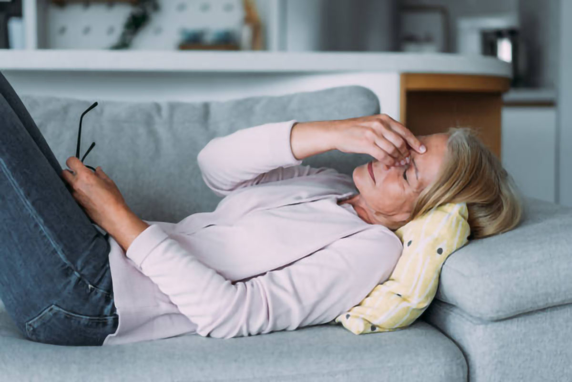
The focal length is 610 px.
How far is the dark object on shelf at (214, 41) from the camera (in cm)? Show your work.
Endpoints: (180, 40), (239, 40)
Real span ≈ 32.5 cm
Span in pixels = 239 - 180 = 59 px
Distance = focal length × real span / span in pixels = 610 × 32.5 / 59 = 336.0 cm
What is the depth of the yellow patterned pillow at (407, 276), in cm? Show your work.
Endpoints: (455, 203), (365, 334)
Real span ≈ 31.6 cm
Span in pixels = √((455 - 365)² + (334 - 203)²) = 159 px
Distance = focal length × real span / span in pixels = 610 × 31.6 / 159 = 121.2 cm
